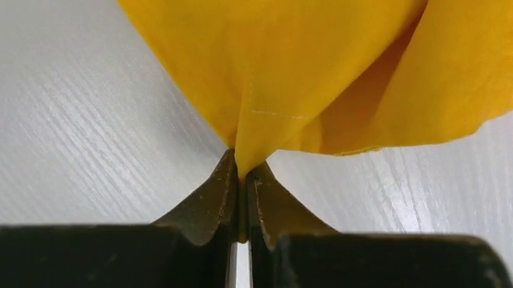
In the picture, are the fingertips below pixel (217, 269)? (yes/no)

No.

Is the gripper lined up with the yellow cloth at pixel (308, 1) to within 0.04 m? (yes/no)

No.

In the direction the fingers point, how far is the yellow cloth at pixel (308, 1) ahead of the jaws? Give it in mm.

About 25 mm.

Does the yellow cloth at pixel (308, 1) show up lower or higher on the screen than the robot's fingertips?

Higher.

